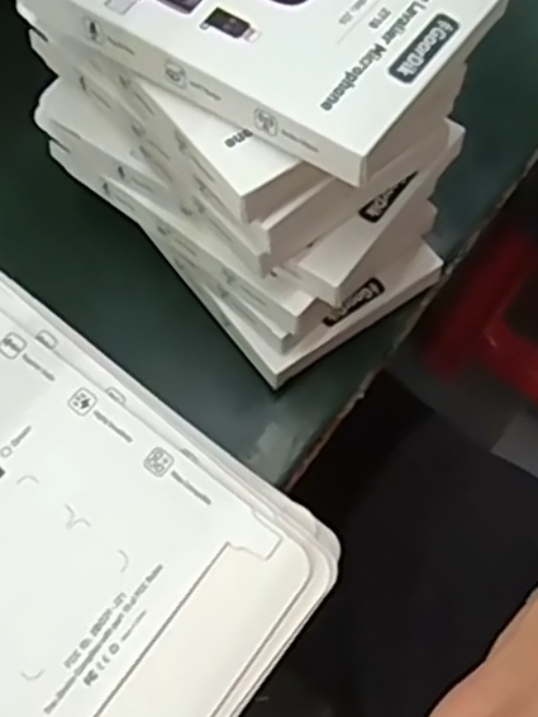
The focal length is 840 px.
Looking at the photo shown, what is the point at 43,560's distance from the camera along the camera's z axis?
308mm

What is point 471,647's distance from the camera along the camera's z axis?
0.493m

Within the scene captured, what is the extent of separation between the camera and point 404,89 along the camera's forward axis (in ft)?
0.871

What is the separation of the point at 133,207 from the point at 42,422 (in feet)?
0.356

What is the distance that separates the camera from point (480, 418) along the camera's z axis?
116.4 cm

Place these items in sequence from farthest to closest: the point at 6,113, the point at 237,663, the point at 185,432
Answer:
the point at 6,113, the point at 185,432, the point at 237,663

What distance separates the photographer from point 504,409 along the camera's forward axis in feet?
3.784

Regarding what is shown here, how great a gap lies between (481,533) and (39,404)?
1.049ft

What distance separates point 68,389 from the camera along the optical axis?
1.080 ft

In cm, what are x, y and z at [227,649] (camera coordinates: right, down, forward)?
(-1.4, 10.0, 30.3)

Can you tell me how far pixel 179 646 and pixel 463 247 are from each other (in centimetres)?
23.8

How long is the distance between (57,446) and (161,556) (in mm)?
57

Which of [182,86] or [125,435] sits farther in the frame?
[125,435]

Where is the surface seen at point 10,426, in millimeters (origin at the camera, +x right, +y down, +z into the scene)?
(-98, 25, 325)

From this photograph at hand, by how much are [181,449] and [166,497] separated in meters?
0.019

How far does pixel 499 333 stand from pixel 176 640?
0.788m

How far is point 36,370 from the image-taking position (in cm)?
33.2

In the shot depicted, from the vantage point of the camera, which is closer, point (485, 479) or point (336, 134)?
point (336, 134)

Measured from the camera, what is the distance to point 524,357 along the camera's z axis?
101.0 centimetres

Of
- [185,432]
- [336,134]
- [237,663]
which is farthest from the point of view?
[185,432]

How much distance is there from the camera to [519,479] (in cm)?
56.9

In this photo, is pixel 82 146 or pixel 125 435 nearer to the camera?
pixel 125 435

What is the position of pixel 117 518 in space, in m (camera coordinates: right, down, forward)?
(-0.055, 0.057, 0.313)
